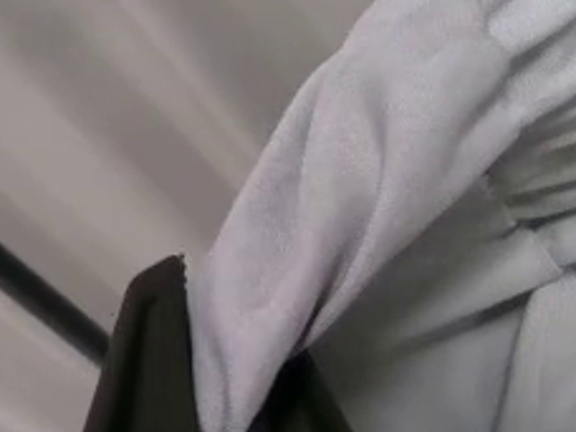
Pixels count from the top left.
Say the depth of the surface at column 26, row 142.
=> Approximately 105.3 cm.
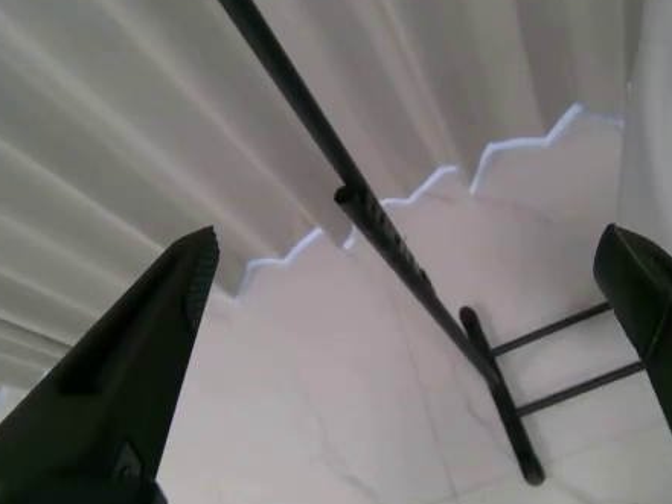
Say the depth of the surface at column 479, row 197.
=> Approximately 131.4 cm.
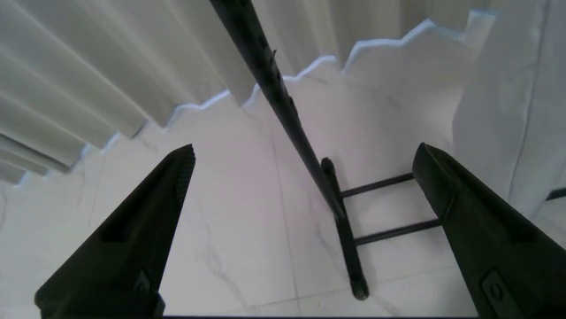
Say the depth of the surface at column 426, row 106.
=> Approximately 89.2 cm.
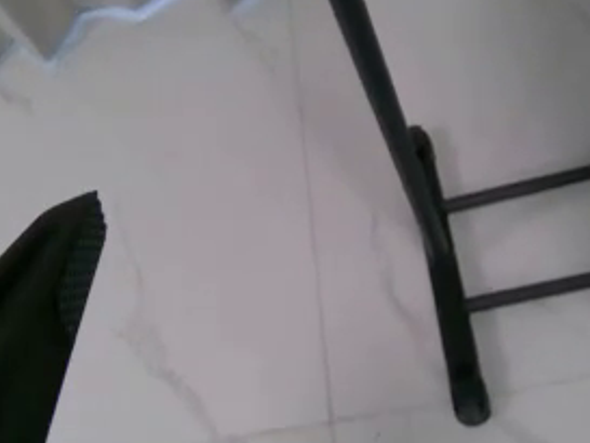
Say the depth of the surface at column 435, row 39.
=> Approximately 105.7 cm.
